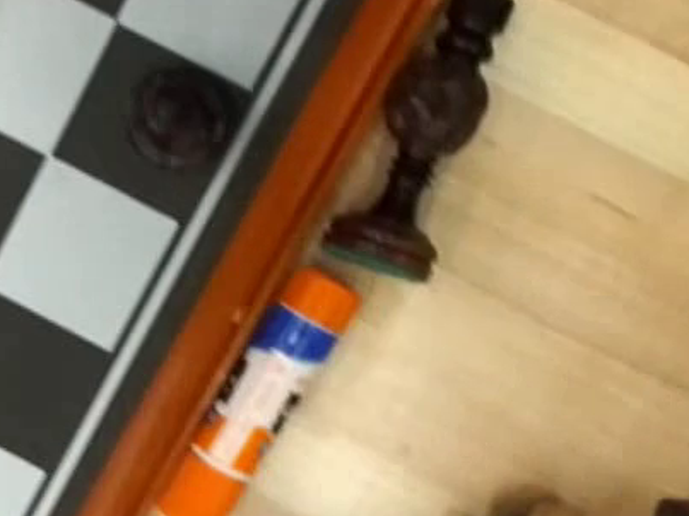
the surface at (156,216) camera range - 338mm
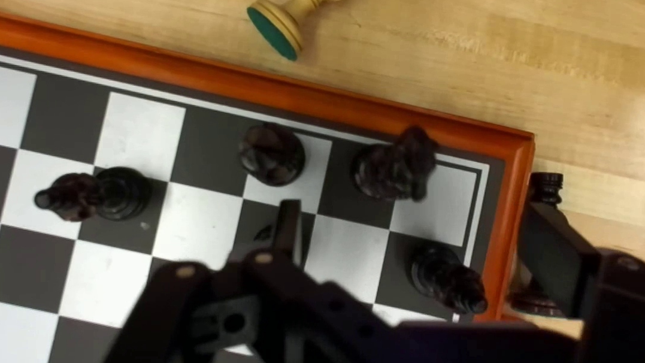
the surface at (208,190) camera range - 232mm
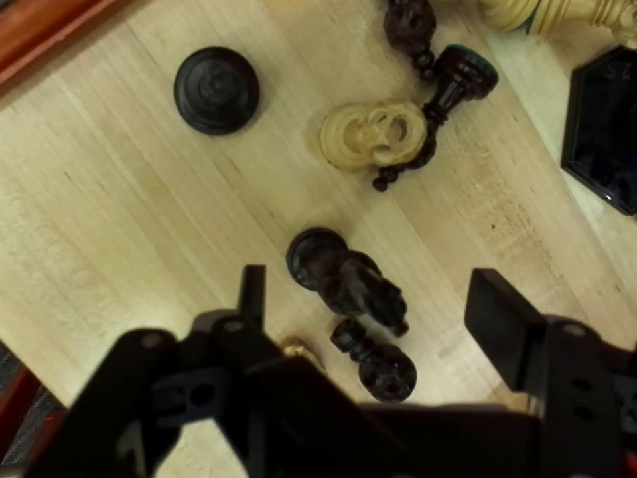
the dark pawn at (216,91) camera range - 199mm
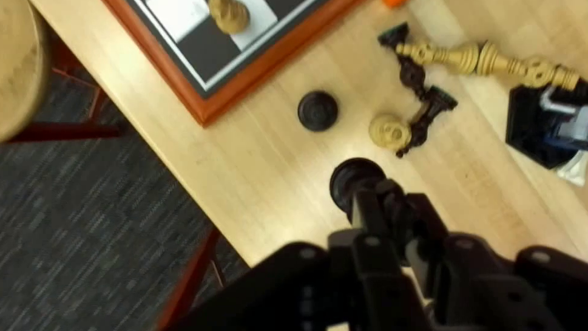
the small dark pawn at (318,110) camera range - 396mm
